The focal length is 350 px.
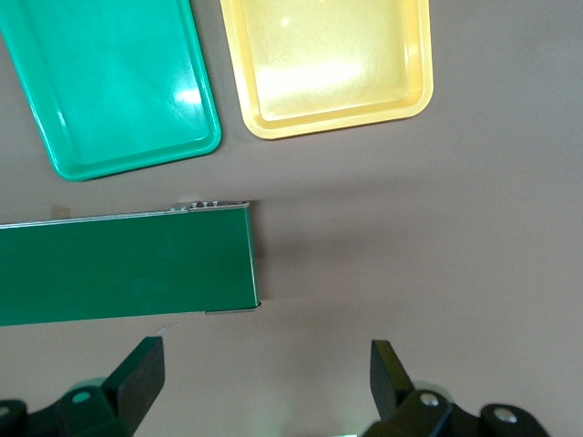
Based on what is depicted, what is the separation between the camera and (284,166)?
1.751 ft

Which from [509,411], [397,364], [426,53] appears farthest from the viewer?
[426,53]

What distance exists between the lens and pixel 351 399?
2.103ft

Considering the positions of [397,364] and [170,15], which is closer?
[397,364]

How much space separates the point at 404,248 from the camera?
22.34 inches

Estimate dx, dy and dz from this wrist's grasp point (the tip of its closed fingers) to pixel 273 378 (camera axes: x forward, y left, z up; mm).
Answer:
(465, 25, -224)

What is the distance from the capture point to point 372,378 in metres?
0.147

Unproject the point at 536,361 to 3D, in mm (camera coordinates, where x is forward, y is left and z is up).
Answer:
(621, -433, -253)

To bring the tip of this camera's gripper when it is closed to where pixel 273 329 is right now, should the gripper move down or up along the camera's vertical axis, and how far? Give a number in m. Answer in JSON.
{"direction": "down", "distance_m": 0.127}

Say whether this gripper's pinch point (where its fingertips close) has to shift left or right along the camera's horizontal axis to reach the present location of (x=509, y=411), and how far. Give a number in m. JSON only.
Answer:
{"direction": "right", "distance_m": 0.070}

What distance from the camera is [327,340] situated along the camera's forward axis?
2.001 ft

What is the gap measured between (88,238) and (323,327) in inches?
15.35

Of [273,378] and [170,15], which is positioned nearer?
[170,15]

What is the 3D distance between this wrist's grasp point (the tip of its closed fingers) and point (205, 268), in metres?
0.357

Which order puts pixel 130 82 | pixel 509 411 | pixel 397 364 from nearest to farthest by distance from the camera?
pixel 509 411 → pixel 397 364 → pixel 130 82

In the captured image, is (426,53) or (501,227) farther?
(501,227)

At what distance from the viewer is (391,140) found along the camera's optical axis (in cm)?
52.4

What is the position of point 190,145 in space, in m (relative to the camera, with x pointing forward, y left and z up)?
(0.516, 0.151, 0.110)

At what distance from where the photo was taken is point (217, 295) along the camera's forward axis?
512 millimetres

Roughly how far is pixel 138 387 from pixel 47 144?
1.667 feet

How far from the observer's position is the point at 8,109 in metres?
0.512

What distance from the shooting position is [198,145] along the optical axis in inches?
20.15

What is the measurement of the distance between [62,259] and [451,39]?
630mm

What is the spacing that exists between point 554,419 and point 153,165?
840 mm

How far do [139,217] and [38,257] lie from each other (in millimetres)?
162

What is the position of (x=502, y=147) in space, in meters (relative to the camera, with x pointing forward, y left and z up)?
(0.528, -0.315, 0.109)

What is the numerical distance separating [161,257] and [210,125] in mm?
201
